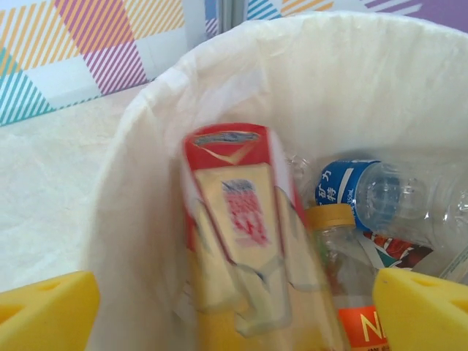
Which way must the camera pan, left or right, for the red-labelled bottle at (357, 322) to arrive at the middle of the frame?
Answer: right
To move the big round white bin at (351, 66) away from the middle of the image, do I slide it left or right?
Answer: right
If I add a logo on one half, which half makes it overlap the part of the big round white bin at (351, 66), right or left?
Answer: right
